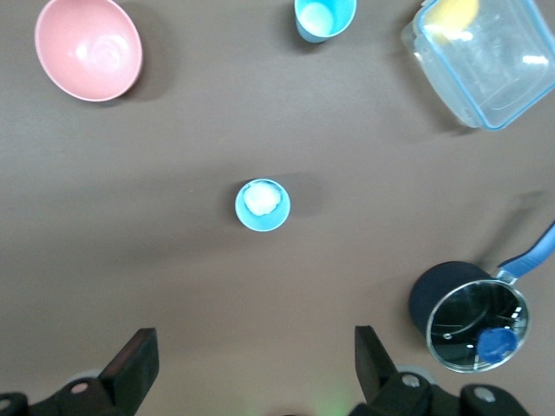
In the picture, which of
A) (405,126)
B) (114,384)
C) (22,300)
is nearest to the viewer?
(114,384)

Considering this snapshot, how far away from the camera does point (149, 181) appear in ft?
1.789

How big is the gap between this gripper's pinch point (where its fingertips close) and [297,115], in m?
0.421

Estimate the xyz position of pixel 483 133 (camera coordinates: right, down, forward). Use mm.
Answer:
(334, -124, 545)

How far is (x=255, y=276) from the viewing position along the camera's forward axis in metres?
0.595

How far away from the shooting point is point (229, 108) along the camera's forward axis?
521mm

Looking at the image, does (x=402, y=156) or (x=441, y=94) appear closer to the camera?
(x=441, y=94)

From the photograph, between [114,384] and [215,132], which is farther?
[215,132]

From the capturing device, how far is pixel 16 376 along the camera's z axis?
62.5 cm

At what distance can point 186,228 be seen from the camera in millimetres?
567

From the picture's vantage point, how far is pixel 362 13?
494 millimetres

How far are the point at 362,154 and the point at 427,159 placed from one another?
0.110m

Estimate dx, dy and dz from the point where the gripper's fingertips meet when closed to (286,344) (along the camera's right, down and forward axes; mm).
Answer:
(24, 195, 467)

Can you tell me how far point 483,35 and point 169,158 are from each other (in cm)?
49.9

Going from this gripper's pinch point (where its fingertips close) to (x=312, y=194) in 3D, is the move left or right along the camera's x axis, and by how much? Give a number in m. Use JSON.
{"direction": "right", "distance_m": 0.066}

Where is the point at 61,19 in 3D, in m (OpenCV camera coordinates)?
(-0.303, -0.263, 0.461)

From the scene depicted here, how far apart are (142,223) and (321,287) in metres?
0.330

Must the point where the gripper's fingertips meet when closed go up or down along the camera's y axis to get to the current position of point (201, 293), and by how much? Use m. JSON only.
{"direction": "down", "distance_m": 0.090}

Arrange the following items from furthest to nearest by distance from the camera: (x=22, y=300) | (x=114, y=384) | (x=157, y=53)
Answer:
(x=22, y=300) → (x=157, y=53) → (x=114, y=384)

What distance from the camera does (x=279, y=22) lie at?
0.492 meters

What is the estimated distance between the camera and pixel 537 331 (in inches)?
25.45

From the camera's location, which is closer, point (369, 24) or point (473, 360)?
point (369, 24)

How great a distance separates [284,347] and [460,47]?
57.3 centimetres

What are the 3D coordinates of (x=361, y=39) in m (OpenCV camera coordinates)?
(0.123, -0.256, 0.502)

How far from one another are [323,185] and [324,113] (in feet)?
0.379

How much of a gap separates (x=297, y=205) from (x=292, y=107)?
16.0cm

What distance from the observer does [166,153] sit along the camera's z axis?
1.755ft
